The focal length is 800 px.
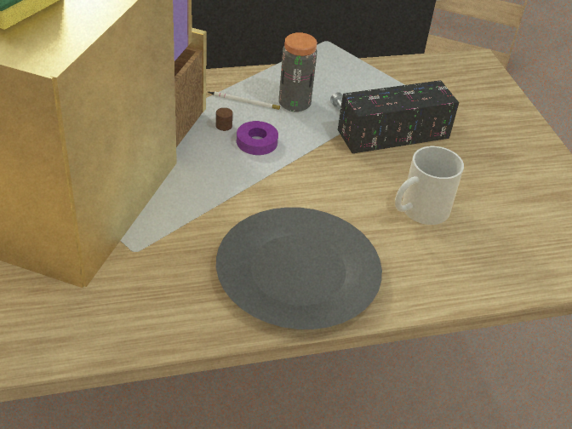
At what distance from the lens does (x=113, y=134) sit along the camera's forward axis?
3.461 feet

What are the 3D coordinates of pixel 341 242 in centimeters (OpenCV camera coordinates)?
(8.4, 4.2, 120.2)

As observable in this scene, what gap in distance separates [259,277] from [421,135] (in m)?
0.439

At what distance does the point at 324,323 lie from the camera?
1.078m

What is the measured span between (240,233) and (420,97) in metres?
0.418

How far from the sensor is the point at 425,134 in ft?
4.593

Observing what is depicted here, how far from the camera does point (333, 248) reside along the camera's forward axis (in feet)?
3.930

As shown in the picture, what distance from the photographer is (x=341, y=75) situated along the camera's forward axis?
1551mm

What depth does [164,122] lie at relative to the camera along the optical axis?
1.218 meters

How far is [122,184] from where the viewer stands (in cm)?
112.9

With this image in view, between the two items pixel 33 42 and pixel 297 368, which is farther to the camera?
pixel 297 368

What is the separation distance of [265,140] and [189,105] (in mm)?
142

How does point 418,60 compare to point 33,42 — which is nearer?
point 33,42

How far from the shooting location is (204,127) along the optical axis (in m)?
1.397

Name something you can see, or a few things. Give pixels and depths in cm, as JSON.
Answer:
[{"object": "jar", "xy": [298, 71], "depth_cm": 138.6}, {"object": "mug", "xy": [428, 190], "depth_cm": 121.3}, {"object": "box", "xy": [397, 116], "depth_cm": 134.7}]

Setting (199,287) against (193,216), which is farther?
(193,216)

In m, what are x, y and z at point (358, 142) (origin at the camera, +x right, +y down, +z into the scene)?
(0.124, -0.123, 1.360)

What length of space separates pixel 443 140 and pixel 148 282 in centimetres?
60.6
